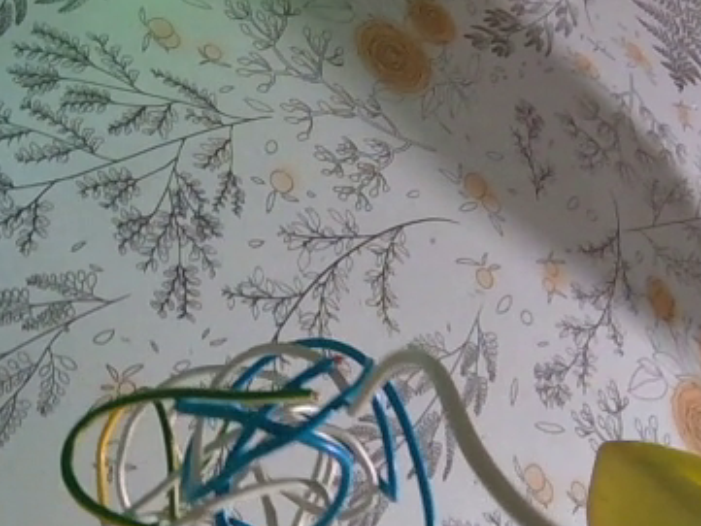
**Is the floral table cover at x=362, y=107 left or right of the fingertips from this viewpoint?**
Right.

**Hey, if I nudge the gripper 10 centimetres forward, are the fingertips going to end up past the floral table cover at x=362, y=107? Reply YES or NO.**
NO.

